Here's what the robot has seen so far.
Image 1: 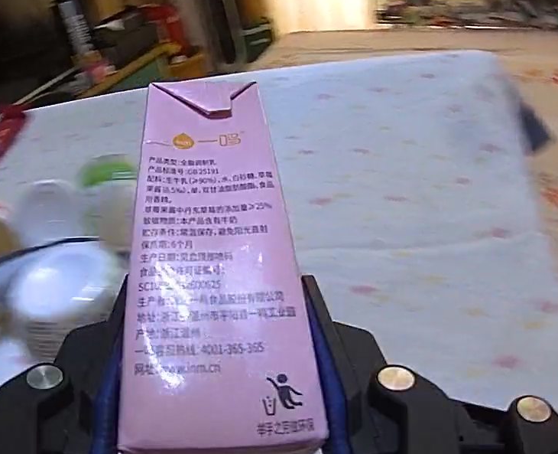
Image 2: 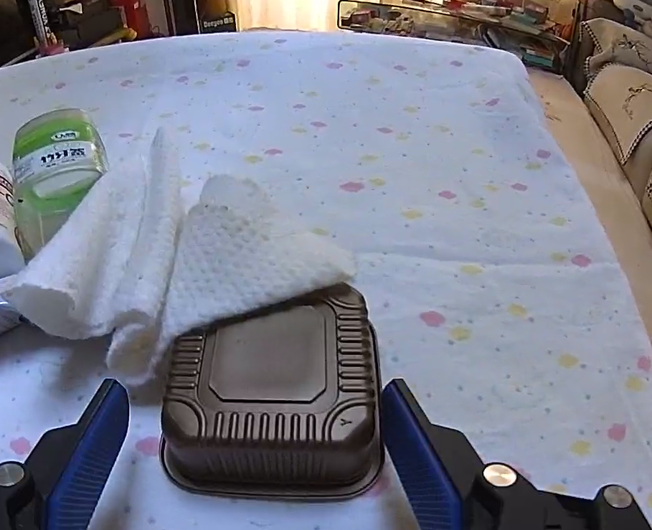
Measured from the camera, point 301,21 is 2480 millimeters away.
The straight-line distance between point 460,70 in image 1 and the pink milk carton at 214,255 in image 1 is 388 millimeters.
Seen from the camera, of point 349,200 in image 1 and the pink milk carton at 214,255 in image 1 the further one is point 349,200 in image 1.
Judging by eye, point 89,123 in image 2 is 192 millimeters from the camera.
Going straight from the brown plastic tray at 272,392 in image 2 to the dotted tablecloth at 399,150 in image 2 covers 180 millimeters.
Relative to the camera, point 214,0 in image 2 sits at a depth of 2304 millimeters.
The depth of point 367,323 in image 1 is 241 millimeters.
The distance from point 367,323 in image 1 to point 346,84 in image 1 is 268 millimeters.
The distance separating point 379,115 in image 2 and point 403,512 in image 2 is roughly 234 millimeters.
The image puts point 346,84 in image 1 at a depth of 434 millimeters.
